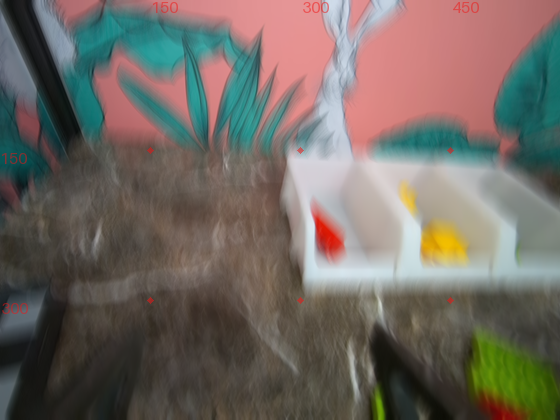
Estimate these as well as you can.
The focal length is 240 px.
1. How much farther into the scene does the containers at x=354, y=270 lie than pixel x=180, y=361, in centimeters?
5.9
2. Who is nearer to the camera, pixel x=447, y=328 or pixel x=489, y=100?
pixel x=447, y=328
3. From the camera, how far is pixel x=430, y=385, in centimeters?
7.0
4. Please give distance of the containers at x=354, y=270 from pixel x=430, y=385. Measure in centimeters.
20.5
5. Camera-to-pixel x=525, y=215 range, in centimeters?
38.9
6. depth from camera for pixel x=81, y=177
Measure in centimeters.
34.5
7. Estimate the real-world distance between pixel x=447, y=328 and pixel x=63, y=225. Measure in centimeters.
48.2
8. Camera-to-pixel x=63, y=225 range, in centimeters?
28.2
